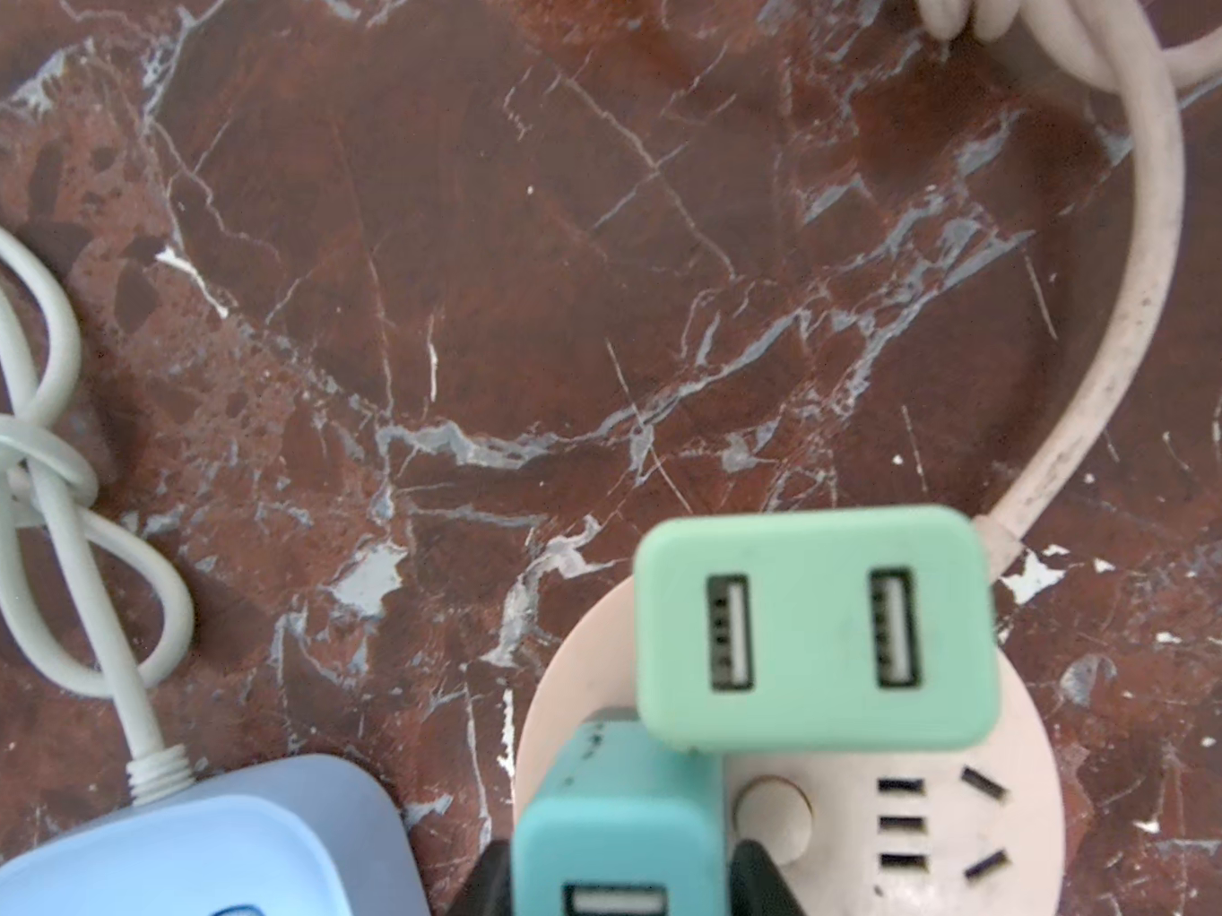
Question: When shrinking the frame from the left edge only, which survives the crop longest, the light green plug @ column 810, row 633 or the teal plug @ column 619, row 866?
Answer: The light green plug

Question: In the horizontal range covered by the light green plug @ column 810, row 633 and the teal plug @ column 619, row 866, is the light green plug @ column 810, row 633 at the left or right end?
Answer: Right

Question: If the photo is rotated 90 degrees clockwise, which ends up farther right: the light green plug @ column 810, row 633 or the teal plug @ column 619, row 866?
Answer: The light green plug

